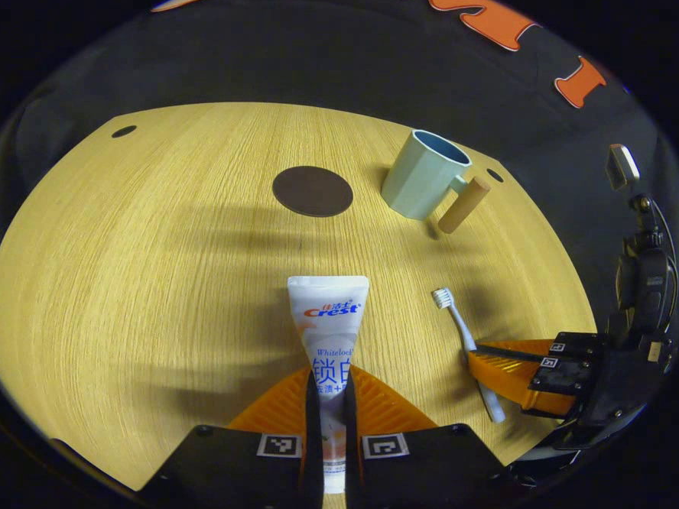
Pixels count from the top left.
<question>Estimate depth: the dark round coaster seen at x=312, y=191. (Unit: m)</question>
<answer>approximately 0.264 meters</answer>
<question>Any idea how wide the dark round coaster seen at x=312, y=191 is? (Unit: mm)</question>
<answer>approximately 93 millimeters</answer>
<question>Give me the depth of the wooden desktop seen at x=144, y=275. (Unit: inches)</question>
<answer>approximately 6.7 inches</answer>
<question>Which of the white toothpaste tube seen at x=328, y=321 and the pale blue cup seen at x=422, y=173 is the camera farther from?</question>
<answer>the pale blue cup</answer>
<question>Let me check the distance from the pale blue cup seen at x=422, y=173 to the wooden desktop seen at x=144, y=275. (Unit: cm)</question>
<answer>approximately 29.2 centimeters</answer>
